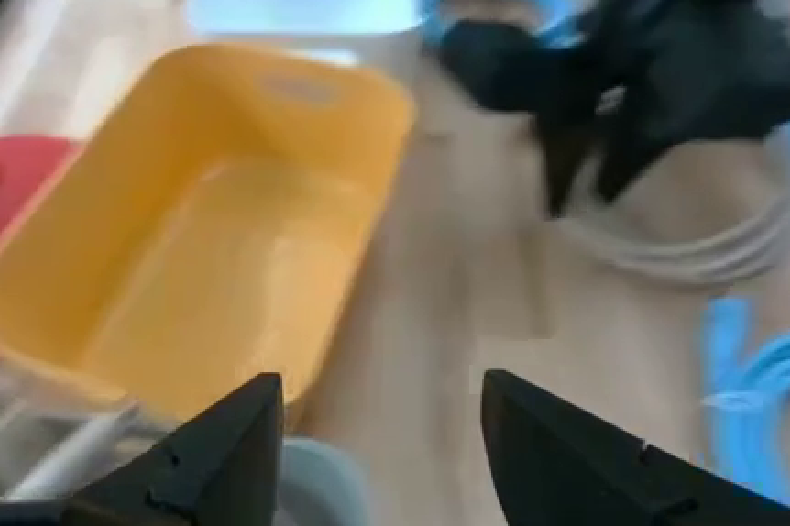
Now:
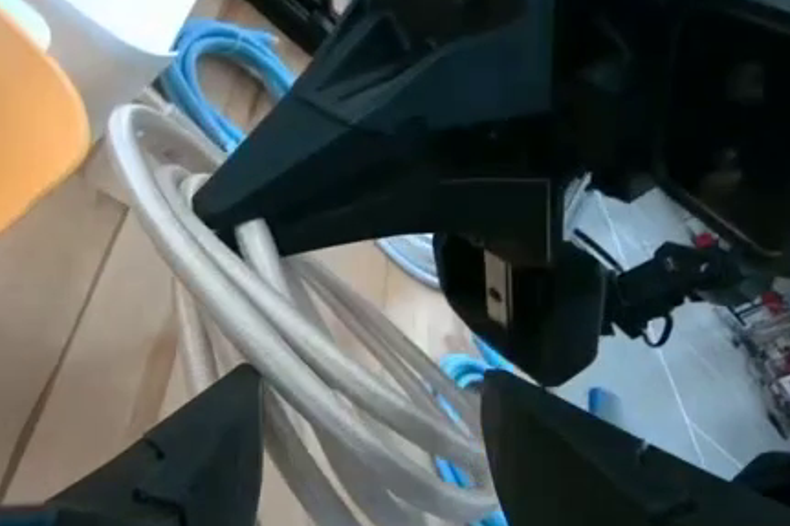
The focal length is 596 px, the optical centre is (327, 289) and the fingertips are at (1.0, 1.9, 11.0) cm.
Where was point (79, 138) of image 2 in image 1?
[409, 108]
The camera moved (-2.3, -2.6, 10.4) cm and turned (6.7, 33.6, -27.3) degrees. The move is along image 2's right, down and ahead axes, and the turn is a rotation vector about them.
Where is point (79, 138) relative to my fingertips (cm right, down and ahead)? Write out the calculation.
Same point in image 1: (409, 108)
Lens distortion: too large to triangulate
Depth ≈ 18.0 cm
Right of the camera = (x - centre x) · depth / focal length = (79 - 327) · 18.0 / 596 = -7.5 cm
Down from the camera = (y - centre y) · depth / focal length = (138 - 289) · 18.0 / 596 = -4.6 cm
From the fingertips = (right, down, depth) - fingertips = (-7.5, -4.6, 18.0) - (1.0, 1.9, 11.0) = (-8.5, -6.5, 7.0) cm
If I closed now, would that point be between the fingertips? no
